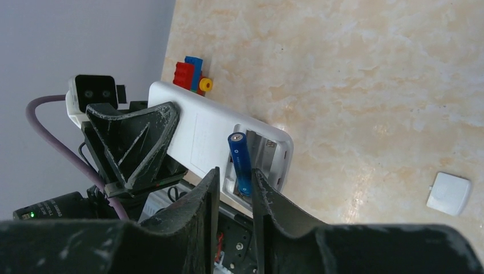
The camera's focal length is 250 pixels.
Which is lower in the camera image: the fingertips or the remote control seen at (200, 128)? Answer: the fingertips
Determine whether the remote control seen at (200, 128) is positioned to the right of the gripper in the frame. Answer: no
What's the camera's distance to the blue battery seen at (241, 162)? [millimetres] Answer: 138
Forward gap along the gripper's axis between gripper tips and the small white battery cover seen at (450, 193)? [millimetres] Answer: 66
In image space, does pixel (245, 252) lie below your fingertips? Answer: yes
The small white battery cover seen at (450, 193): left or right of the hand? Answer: right
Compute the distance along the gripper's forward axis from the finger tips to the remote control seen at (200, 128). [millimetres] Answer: 32
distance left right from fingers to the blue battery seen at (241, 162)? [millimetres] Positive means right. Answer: +3
